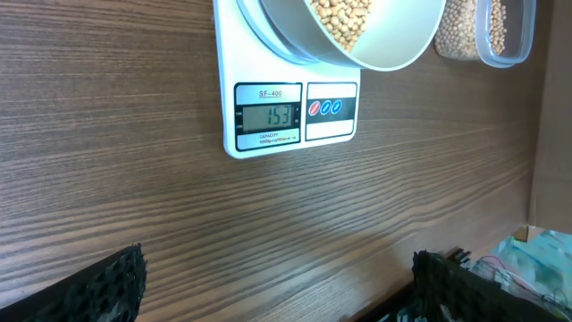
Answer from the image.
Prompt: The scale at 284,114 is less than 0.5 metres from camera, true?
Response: yes

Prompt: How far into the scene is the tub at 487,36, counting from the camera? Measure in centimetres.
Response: roughly 34.6 centimetres

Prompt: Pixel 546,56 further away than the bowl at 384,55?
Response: yes

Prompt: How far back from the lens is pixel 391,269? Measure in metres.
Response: roughly 0.419 metres

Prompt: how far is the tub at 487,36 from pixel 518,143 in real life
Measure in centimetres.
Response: roughly 44.0 centimetres

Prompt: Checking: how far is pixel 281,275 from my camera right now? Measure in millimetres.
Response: roughly 300 millimetres

